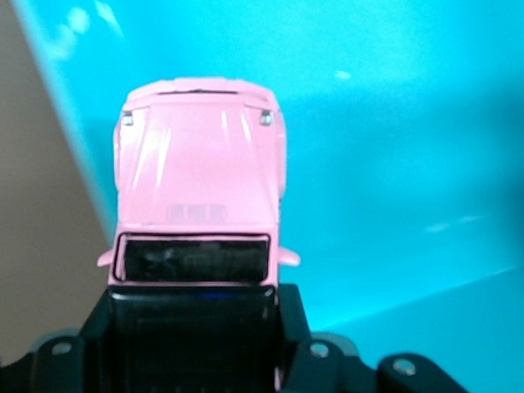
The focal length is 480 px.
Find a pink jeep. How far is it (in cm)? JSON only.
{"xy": [200, 141], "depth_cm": 14.5}
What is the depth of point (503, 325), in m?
0.263
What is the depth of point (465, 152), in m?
0.287
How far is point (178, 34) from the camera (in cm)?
27.1
